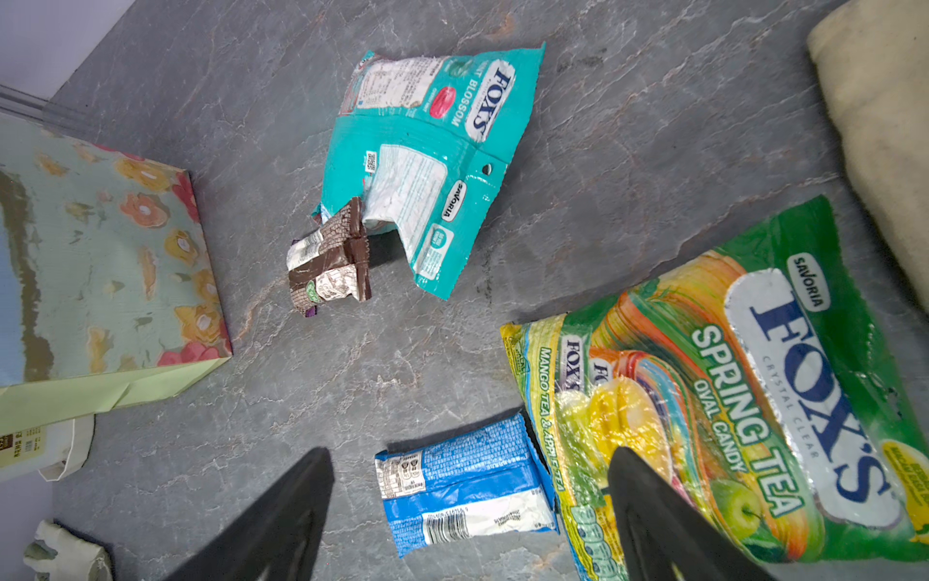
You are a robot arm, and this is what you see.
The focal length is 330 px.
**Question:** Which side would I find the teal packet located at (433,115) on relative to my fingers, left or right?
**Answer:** Left.

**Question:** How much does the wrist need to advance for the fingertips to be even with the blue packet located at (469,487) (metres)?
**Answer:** 0.060 metres.

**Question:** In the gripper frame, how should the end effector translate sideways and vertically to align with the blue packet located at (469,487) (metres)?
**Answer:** Right: 0.002 metres, down: 0.104 metres.

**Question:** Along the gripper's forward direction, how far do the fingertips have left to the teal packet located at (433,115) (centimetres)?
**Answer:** 13.0 centimetres.

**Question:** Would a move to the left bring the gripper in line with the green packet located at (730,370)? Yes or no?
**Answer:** No.

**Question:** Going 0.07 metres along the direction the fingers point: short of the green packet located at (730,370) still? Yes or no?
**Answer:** No.

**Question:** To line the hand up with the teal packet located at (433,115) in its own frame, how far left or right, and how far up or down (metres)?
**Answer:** Left: 0.017 metres, up: 0.082 metres.

